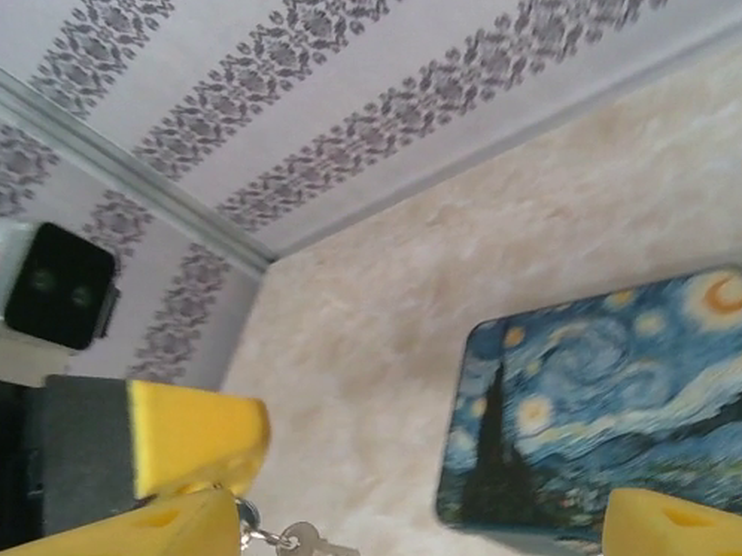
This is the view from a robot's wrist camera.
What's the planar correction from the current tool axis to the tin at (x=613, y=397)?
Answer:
95 mm to the right; 96 mm down
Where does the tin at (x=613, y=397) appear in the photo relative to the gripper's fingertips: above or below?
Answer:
above
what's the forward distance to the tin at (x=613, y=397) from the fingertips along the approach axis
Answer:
167 mm
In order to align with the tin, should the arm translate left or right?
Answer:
right
